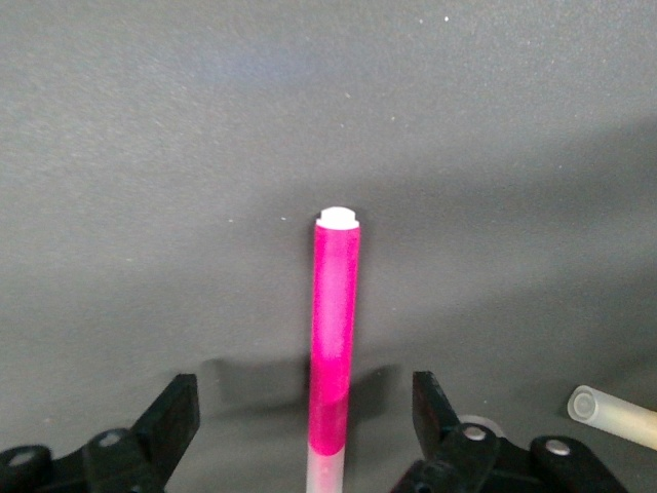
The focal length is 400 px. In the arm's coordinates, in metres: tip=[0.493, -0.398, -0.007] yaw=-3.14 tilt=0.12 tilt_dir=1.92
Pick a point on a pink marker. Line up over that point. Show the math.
Pink marker: at (335, 329)
Spot straight below the gripper: (306, 401)
Offset right in the picture ~ 0.012 m
Offset up in the picture ~ 0.036 m
Picture right, in the arm's axes = (cos(yaw), sin(yaw)) = (cos(-3.14), sin(-3.14)) = (-1.000, -0.002)
Picture up, in the arm's axes = (-sin(yaw), cos(yaw)) = (0.002, -1.000)
Move = offset right * picture right + offset up * picture up = 0.012 * (-1.000, -0.002) + 0.036 * (0.002, -1.000) = (-0.012, -0.036) m
New position = tip + move = (0.493, -0.398) + (-0.012, -0.036) = (0.481, -0.434) m
Distance to move = sqrt((-0.012)**2 + (-0.036)**2) = 0.038 m
Lined up to begin with (within 0.02 m)? 0.038 >= 0.02, so no
